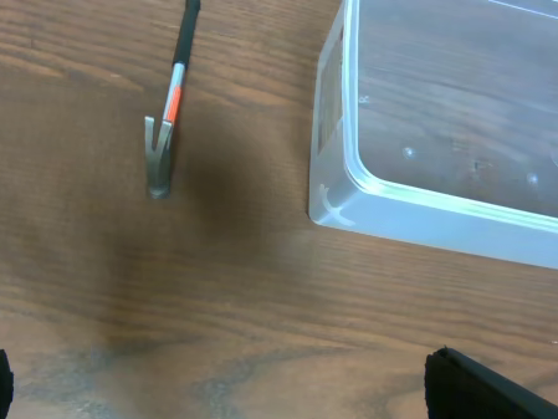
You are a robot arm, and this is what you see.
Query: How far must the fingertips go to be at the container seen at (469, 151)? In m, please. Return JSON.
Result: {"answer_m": 0.342}
